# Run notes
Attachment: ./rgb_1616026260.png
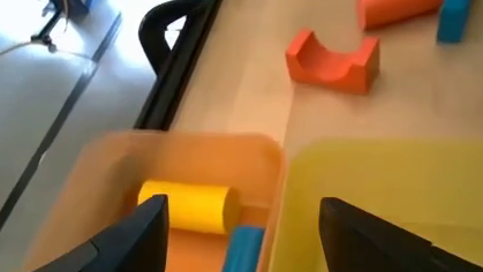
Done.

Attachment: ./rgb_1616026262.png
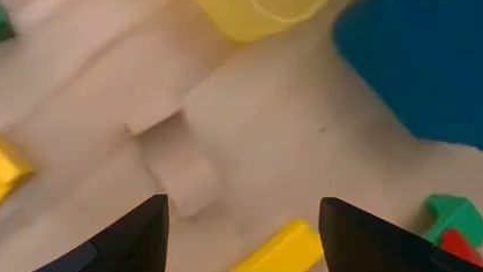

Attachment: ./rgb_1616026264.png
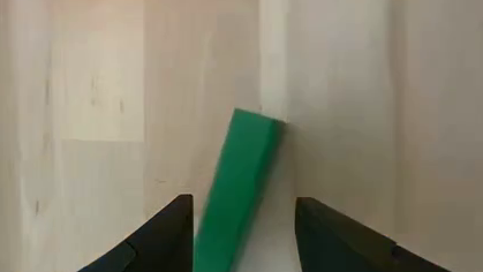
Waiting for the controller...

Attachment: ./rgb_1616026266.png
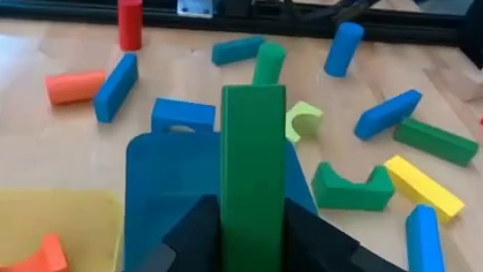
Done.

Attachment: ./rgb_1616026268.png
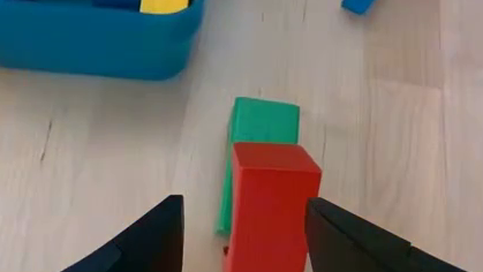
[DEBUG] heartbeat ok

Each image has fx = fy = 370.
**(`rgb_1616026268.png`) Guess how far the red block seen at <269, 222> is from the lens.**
13.7 cm

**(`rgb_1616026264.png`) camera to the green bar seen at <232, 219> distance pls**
12.0 cm

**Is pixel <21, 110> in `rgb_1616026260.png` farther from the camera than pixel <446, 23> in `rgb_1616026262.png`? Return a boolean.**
true

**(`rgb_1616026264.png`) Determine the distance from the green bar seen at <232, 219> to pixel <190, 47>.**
7.0 cm

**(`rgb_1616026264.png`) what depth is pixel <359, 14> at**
13.2 cm

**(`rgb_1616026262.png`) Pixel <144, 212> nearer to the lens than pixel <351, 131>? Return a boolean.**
true

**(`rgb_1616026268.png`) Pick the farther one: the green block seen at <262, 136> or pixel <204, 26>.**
pixel <204, 26>

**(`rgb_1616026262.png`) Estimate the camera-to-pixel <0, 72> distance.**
19.2 cm

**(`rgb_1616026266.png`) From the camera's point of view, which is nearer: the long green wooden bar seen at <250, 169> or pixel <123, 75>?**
the long green wooden bar seen at <250, 169>

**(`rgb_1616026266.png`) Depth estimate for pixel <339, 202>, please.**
33.0 cm

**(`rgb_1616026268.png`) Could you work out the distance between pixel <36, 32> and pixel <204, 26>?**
9.4 cm

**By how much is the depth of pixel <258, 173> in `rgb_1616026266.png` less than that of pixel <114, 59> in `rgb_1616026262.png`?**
12.5 cm

